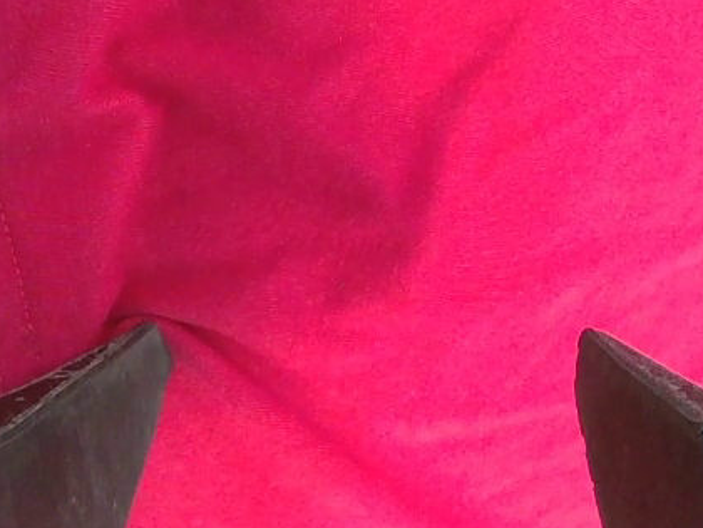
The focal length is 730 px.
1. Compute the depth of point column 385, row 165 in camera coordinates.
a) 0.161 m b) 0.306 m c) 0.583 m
a
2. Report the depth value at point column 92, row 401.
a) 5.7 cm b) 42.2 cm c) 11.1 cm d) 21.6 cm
c
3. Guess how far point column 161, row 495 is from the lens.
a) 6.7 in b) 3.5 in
a
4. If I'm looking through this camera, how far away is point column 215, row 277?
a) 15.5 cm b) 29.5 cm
a
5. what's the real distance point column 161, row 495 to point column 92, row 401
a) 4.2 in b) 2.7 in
b
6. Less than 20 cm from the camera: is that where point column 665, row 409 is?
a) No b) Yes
b
